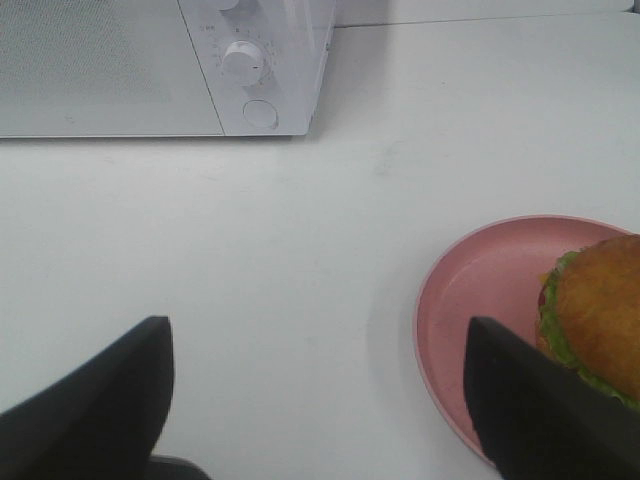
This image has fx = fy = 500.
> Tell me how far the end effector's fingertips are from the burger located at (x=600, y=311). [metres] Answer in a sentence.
Measured at the fingertips, my distance to the burger located at (x=600, y=311) is 0.222 m.
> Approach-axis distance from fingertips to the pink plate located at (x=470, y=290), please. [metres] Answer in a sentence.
The gripper's remaining advance to be level with the pink plate located at (x=470, y=290) is 0.242 m.
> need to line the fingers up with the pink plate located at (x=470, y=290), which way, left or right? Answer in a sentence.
To center on the pink plate located at (x=470, y=290), the arm must translate right.
